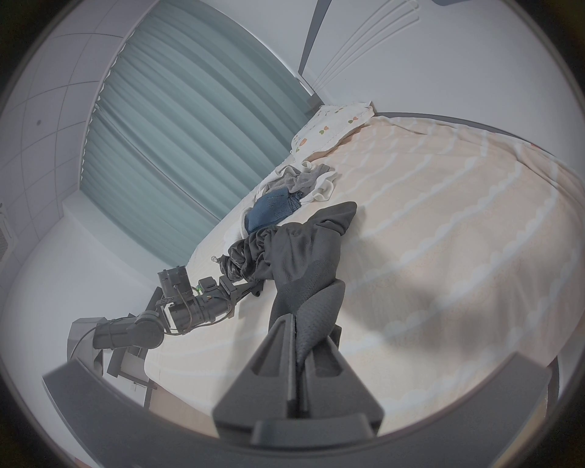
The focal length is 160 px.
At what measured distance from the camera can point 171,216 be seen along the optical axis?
73.09 inches

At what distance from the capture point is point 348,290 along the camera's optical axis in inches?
8.37

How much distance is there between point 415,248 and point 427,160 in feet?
0.679

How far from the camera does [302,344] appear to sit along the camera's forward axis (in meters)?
0.066

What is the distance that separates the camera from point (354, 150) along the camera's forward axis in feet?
1.562

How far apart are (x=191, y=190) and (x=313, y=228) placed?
1.960m

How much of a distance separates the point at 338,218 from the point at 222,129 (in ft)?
5.339

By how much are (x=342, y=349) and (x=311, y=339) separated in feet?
0.469

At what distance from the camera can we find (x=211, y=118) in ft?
3.977

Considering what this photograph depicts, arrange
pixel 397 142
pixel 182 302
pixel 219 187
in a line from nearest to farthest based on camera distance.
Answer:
pixel 182 302 < pixel 397 142 < pixel 219 187

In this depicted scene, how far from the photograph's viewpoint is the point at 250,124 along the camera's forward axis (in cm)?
129.7

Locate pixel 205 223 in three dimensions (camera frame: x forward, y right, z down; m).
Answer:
(1.957, -1.159, -0.145)

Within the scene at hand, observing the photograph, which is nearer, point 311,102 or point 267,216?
point 267,216

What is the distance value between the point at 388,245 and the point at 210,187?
74.58 inches

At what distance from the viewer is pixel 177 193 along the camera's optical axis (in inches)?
65.19

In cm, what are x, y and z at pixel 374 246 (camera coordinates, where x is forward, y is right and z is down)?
(22.8, 12.9, 1.9)

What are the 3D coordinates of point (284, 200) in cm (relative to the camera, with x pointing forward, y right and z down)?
(47.9, -2.3, -10.2)

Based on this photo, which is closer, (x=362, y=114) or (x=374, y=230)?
(x=374, y=230)

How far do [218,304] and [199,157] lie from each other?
1721 millimetres

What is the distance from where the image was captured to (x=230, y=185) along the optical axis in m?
1.668

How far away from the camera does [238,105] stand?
1174 mm

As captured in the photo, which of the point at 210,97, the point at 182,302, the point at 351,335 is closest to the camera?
the point at 351,335

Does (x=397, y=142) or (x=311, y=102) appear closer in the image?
(x=397, y=142)
